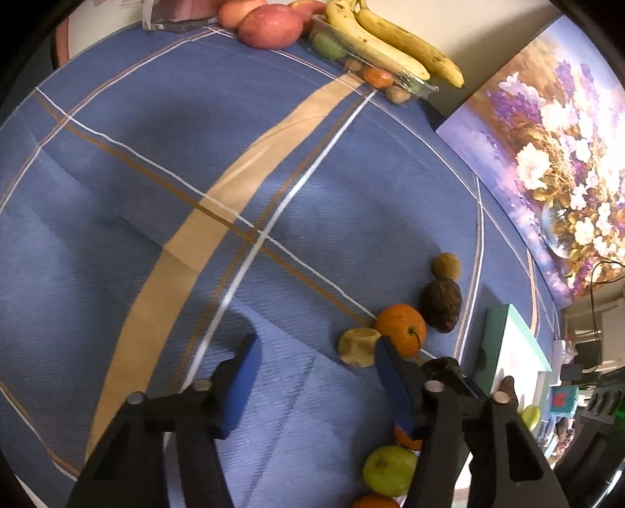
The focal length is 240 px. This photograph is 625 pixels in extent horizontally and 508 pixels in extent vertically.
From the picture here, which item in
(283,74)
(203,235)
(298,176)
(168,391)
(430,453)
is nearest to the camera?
(430,453)

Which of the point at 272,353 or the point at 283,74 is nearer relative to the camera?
the point at 272,353

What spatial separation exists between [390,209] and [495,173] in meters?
0.255

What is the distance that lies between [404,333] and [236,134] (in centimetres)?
17.6

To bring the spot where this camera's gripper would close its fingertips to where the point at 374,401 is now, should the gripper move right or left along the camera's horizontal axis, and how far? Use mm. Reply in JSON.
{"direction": "right", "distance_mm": 39}

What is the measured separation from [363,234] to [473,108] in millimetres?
271

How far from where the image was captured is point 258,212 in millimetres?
139

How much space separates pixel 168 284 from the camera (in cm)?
11.0

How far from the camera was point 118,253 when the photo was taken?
101 mm

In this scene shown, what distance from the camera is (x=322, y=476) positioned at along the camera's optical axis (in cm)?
11.5

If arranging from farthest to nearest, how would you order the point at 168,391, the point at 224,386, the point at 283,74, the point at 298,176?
the point at 283,74 > the point at 298,176 > the point at 168,391 > the point at 224,386

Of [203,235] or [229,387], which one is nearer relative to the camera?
[229,387]

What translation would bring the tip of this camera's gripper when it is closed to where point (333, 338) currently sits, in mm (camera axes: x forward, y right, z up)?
(10, 11, -3)

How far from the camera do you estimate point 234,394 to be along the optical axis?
7.1 cm

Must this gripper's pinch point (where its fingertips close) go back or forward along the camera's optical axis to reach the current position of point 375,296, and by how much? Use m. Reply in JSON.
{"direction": "forward", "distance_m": 0.028}

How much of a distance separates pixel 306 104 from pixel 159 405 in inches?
9.25

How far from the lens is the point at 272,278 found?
13.4 centimetres

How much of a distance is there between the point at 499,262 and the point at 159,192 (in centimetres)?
36.0

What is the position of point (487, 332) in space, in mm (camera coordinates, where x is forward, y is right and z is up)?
(200, 180, -60)

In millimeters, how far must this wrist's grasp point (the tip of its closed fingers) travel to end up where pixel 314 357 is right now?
13

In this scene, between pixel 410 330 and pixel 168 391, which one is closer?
pixel 168 391

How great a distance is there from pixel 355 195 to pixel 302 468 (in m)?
0.193

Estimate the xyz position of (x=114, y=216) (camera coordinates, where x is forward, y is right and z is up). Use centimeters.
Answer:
(10.2, -12.0, 3.5)

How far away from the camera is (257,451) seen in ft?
0.351

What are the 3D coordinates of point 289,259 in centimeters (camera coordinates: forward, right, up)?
(14.1, -1.6, 0.9)

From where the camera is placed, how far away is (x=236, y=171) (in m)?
0.139

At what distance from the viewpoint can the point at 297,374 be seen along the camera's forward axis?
0.127m
